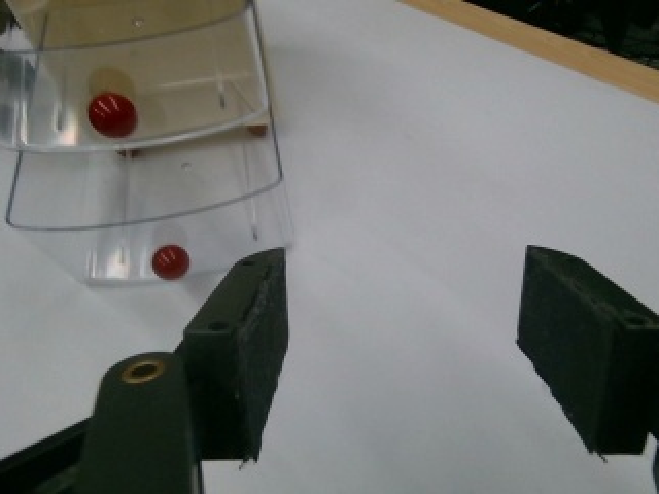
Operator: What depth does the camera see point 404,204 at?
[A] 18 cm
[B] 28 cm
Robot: B
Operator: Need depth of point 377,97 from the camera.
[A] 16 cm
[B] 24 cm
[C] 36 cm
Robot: C
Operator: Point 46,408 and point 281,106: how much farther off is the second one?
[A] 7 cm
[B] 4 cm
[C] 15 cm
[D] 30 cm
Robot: C
